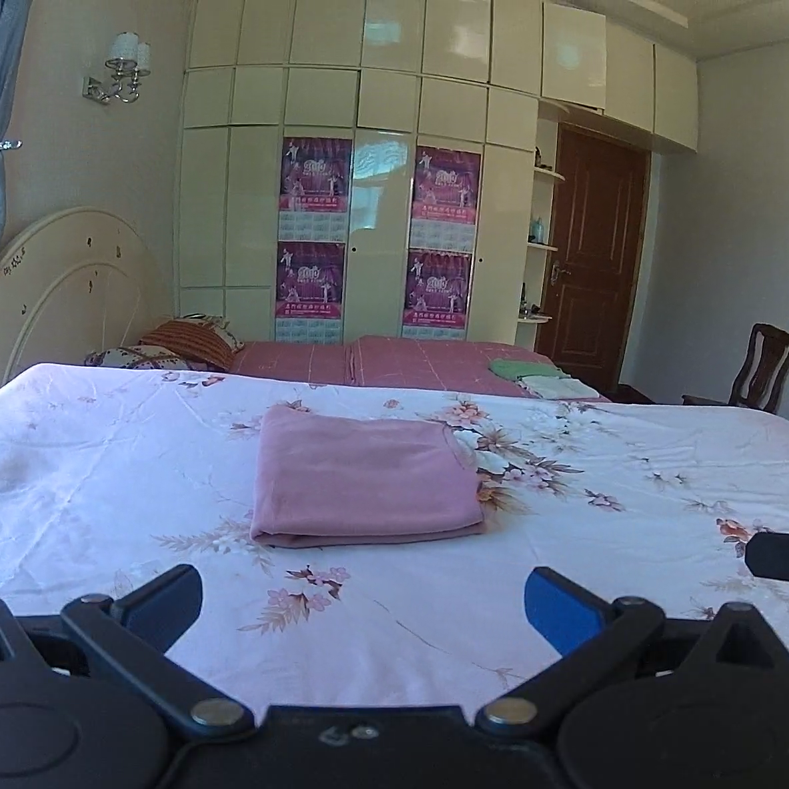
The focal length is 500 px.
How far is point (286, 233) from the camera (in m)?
2.587
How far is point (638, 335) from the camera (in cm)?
347.3
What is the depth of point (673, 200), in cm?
279.9
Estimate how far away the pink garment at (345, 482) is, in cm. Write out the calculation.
Physical size ≈ 23.2 cm
Edges: (257, 474), (476, 494)
Apparent size = √((476 - 257)² + (494 - 474)²) = 220 px
Distance from the camera = focal length · physical size / apparent size = 500 · 23.2 / 220 = 52.7 cm
